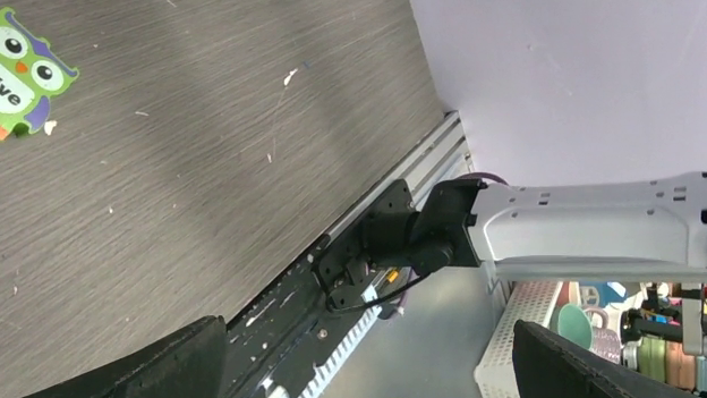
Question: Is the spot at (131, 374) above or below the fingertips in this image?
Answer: below

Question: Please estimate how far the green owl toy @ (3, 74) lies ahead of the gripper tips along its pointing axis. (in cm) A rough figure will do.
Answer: 18 cm

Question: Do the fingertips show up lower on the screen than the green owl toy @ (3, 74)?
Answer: yes

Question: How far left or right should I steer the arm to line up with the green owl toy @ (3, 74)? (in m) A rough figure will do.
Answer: 0.21 m to the left

